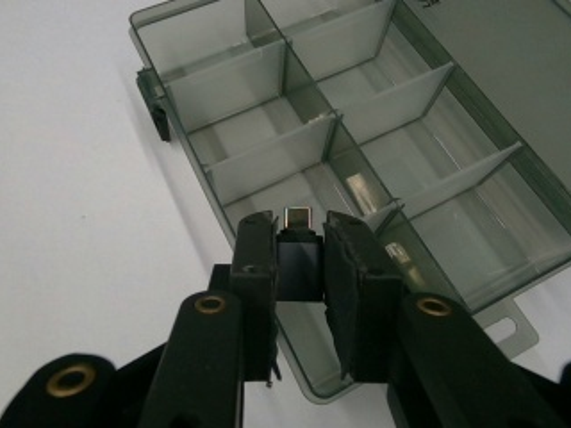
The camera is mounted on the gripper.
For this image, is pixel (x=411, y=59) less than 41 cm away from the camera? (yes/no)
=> Yes.
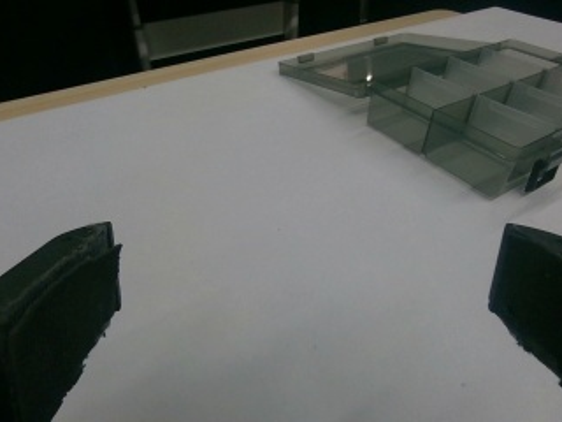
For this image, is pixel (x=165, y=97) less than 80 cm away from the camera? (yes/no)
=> Yes.
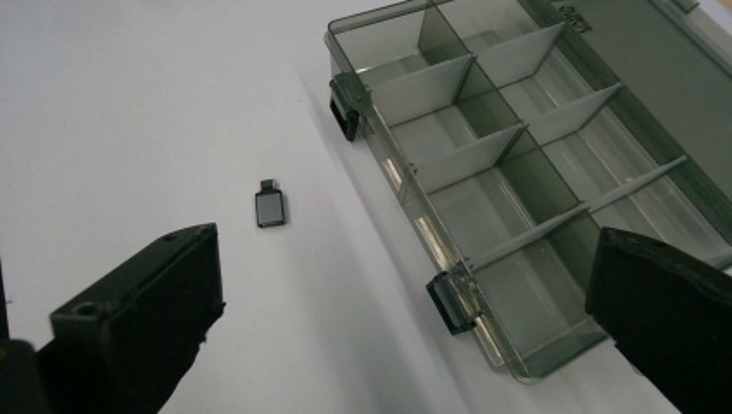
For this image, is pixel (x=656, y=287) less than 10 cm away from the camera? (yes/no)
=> Yes.
